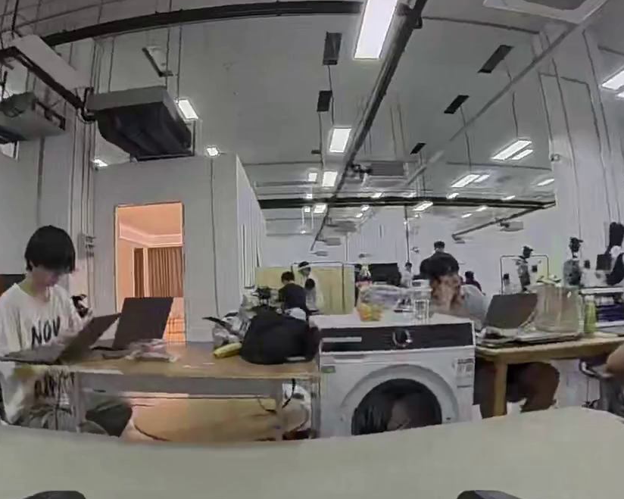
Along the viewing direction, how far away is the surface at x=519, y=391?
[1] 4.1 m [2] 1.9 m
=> 2
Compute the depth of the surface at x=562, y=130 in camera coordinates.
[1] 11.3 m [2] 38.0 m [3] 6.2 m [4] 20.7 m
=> 3
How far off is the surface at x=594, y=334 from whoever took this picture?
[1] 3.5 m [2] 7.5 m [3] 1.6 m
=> 3
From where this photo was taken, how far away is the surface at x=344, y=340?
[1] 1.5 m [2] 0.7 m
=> 1
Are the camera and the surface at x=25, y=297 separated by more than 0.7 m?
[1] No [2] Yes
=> 2
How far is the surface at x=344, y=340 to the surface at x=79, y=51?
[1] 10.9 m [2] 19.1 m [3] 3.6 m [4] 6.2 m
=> 4
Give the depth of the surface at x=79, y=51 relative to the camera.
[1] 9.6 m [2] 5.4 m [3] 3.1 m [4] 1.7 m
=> 2
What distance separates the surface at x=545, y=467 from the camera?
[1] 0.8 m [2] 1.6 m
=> 1
